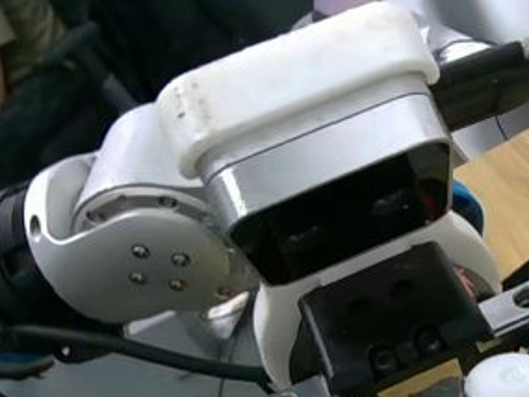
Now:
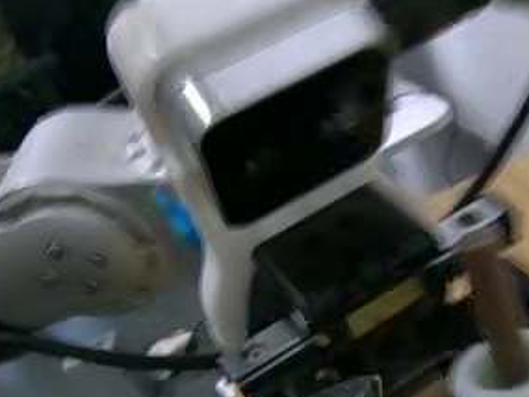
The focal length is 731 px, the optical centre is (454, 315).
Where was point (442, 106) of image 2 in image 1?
hidden
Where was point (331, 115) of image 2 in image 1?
moved
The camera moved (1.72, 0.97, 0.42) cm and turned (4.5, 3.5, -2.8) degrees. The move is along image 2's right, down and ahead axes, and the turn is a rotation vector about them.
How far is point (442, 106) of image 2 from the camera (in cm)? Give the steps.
Same point in image 1: hidden, so can't triangulate
Depth by eye ≈ 85.1 cm
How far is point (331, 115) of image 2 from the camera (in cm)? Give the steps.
Same point in image 1: it moved, so can't triangulate
Depth by eye ≈ 13.8 cm
